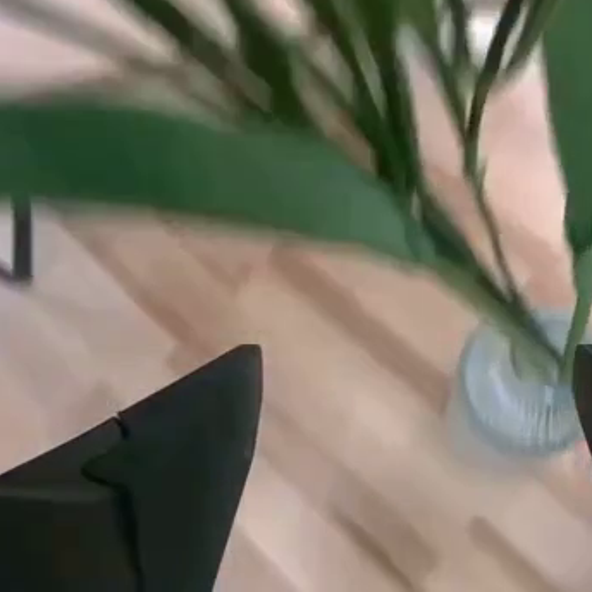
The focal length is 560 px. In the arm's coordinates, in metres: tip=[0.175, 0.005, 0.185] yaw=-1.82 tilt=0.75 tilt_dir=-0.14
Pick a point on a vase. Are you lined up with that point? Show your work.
Vase: at (510, 405)
Going straight down, the gripper lands at: (436, 455)
Offset right in the image ≈ 0.041 m
Offset up in the image ≈ 0.027 m
Image right, in the arm's axes = (cos(yaw), sin(yaw)) = (cos(-1.82), sin(-1.82)) = (-0.247, -0.969)
Image up, in the arm's axes = (-sin(yaw), cos(yaw)) = (0.969, -0.247)
Move = offset right × image right + offset up × image up = 0.041 × (-0.247, -0.969) + 0.027 × (0.969, -0.247) = (0.016, -0.046) m
Goal = tip + move = (0.175, 0.005) + (0.016, -0.046) = (0.191, -0.041) m
Length of the move = √(0.016² + (-0.046)²) = 0.049 m
Lined up (within 0.02 m)? 0.049 ≥ 0.02, so no
